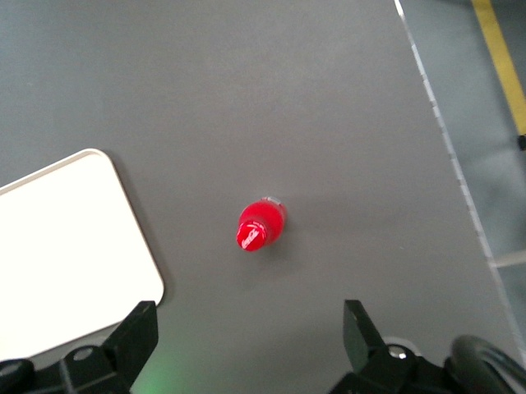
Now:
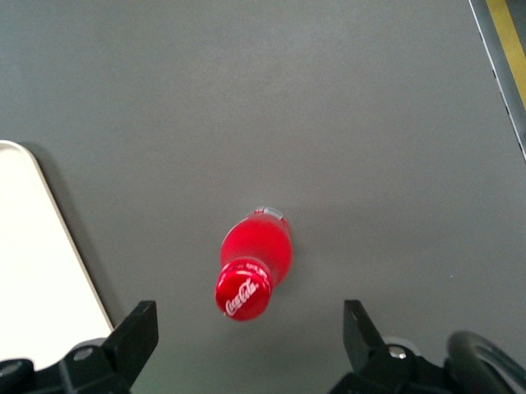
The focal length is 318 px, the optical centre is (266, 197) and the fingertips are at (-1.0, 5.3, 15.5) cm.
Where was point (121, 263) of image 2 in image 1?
[168, 236]
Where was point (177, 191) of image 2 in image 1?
[207, 184]
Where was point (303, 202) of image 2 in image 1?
[297, 193]
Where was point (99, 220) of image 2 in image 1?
[154, 205]
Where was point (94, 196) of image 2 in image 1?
[150, 188]
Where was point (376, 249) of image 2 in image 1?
[351, 228]
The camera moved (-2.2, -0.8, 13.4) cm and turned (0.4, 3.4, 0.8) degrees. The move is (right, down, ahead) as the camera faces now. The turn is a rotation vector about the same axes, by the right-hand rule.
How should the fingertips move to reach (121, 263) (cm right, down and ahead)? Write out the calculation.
Same point in image 1: (168, 236)
Lens distortion: small
Corrected for the turn = (168, 236) rotated by (-0.4, -3.4, -0.8) degrees = (147, 241)
Shift in x = 147 - 121 = 26 px
Pixels from centre = 147 - 266 = -119 px
Depth = (focal length · move right - pixels from centre · move ahead) / shift = (318 · (-2.2) - (-119) · 13.4) / 26 = (-699.6 - (-1594.6)) / 26 = 895 / 26 = 34.4 cm
Right of the camera ≈ -15.9 cm
Down from the camera ≈ 7.1 cm
From the fingertips = (right, down, depth) - fingertips = (-15.9, 7.1, 34.4) - (-1.0, 5.3, 15.5) = (-14.9, 1.8, 18.9) cm
Is that point where the fingertips would close? no
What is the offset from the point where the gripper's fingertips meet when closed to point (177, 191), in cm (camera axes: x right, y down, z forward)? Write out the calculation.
Same point in image 1: (207, 184)
Lens distortion: small, but the point shifts too little to triangulate reliably
Depth ≈ 33.2 cm
Right of the camera = (x - centre x) · depth / focal length = (177 - 266) · 33.2 / 318 = -9.3 cm
Down from the camera = (y - centre y) · depth / focal length = (191 - 197) · 33.2 / 318 = -0.6 cm
From the fingertips = (right, down, depth) - fingertips = (-9.3, -0.6, 33.2) - (-1.0, 5.3, 15.5) = (-8.3, -5.9, 17.7) cm
Is that point where the fingertips would close? no
